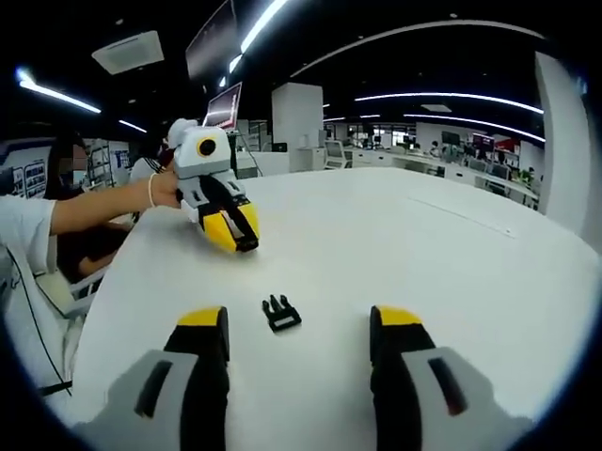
lens-to-table near (x=423, y=244) distance: 23 cm
nearer to lens (the spot at (x=394, y=334) / the spot at (x=279, y=330)): the spot at (x=394, y=334)
the spot at (x=369, y=253) range from camera: 22 cm
estimated depth of the spot at (x=411, y=281): 17 cm
